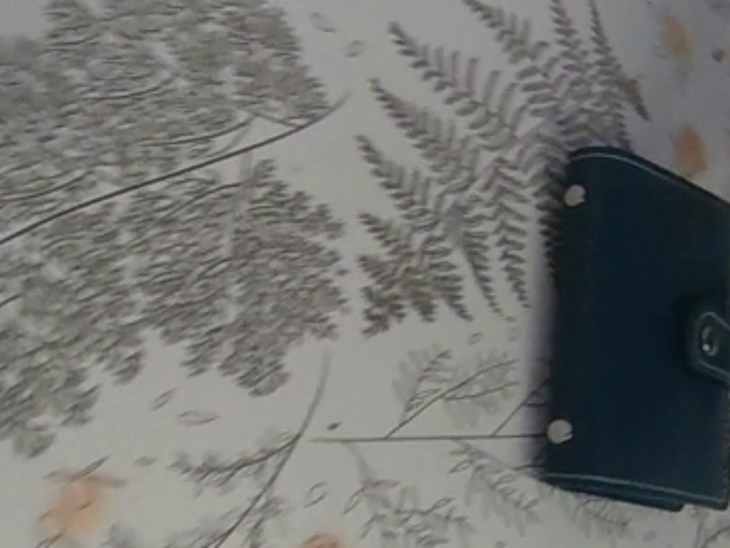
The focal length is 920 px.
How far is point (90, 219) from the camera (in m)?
0.205
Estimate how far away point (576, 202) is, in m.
0.280
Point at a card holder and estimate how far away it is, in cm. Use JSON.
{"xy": [641, 338], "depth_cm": 27.7}
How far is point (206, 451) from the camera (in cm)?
21.5
